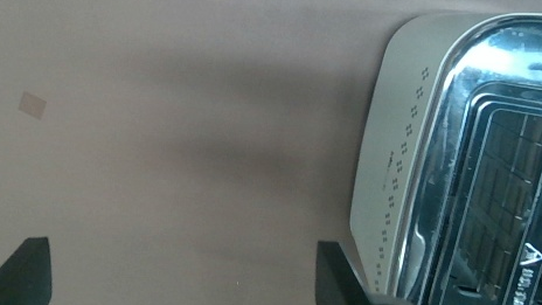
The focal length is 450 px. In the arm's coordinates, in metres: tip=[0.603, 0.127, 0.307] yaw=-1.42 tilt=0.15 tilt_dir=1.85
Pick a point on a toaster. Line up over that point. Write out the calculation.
Toaster: at (433, 216)
Going straight down, the gripper lands at: (248, 104)
Offset right in the image: about 0.127 m
Offset up in the image: about -0.037 m
Image right, in the arm's axes = (cos(yaw), sin(yaw)) = (cos(-1.42), sin(-1.42)) = (0.150, -0.989)
Image up, in the arm's axes = (-sin(yaw), cos(yaw)) = (0.989, 0.150)
Move = offset right * image right + offset up * image up = 0.127 * (0.150, -0.989) + (-0.037) * (0.989, 0.150) = (-0.018, -0.131) m
Target = tip + move = (0.603, 0.127) + (-0.018, -0.131) = (0.585, -0.004) m
Distance to move = sqrt((-0.018)^2 + (-0.131)^2) = 0.132 m
Lined up to begin with (within 0.02 m)? 0.132 >= 0.02, so no
